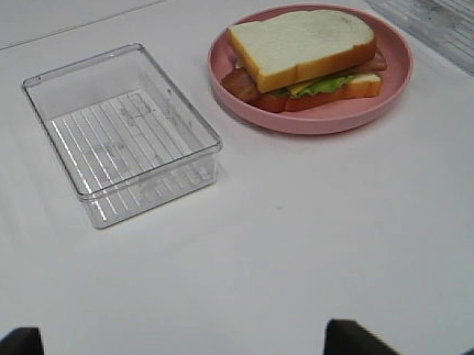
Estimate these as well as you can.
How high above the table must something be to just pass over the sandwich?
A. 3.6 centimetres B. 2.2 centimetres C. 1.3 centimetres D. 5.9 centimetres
D.
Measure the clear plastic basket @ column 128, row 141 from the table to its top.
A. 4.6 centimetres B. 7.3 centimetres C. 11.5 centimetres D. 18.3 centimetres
A.
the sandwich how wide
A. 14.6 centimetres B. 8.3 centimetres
A.
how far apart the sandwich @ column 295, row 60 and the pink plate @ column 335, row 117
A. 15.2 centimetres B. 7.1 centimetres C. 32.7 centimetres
B.
